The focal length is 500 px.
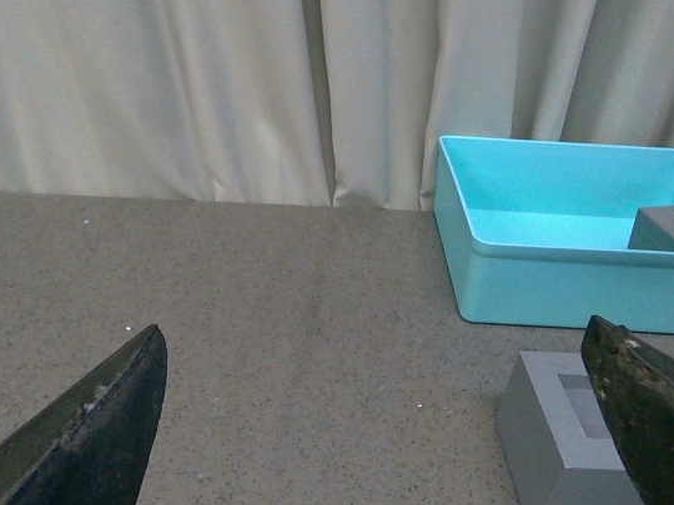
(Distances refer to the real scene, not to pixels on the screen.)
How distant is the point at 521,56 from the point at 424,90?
0.113 meters

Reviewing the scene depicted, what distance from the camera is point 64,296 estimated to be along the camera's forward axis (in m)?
0.500

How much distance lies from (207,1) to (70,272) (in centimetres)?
33.2

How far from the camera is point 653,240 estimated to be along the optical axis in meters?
0.518

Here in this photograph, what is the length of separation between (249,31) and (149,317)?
330mm

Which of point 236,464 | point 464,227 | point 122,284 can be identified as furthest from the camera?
point 122,284

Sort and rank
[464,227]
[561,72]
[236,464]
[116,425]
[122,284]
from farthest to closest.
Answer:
[561,72], [122,284], [464,227], [236,464], [116,425]

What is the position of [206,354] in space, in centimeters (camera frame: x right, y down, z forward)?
(-11.7, 9.2, 44.5)

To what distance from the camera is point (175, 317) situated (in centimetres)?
48.4

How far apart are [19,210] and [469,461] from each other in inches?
24.43

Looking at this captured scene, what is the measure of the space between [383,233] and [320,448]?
1.059ft

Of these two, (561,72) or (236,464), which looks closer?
(236,464)

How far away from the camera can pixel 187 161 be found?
25.17 inches

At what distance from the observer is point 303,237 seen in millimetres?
619

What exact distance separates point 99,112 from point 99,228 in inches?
5.65

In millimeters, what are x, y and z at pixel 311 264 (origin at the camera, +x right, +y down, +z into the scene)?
(-29, 14, 570)

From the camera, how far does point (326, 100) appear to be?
1.953 feet

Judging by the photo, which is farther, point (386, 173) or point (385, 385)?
point (386, 173)

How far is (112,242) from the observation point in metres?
0.589

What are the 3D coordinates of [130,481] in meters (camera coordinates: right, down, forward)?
(-0.035, 0.039, 0.083)

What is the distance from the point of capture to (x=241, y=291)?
0.523 metres

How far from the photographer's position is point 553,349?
0.474 meters

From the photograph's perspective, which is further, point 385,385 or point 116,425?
point 385,385
